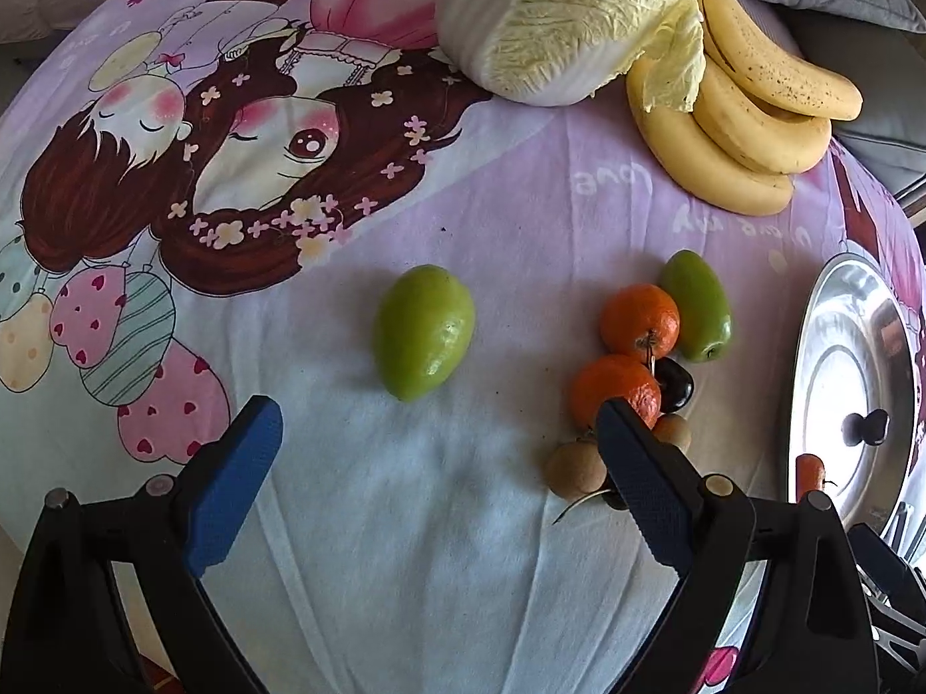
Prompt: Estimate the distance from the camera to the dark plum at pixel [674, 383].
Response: approx. 16.1 cm

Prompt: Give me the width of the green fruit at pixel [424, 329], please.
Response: approx. 3.8 cm

